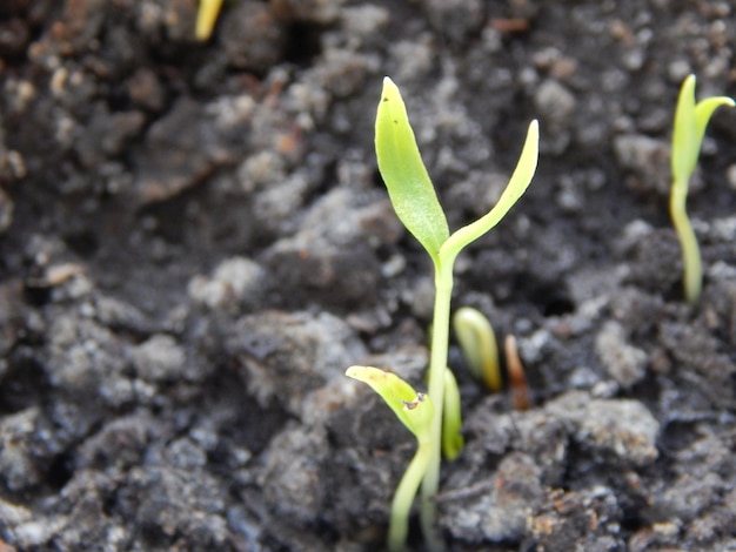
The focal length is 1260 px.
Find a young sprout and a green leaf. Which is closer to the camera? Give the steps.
Young sprout: pixel (683, 172), depth ≈ 15.5 cm
Green leaf: pixel (408, 173), depth ≈ 13.3 cm
Depths: 13.3 < 15.5
Answer: green leaf
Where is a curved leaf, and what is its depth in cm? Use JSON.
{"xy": [399, 398], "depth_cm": 13.4}
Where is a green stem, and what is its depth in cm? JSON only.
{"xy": [687, 243], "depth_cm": 16.0}
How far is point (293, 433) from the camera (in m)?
0.152
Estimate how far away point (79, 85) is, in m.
0.174
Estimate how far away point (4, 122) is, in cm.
17.2
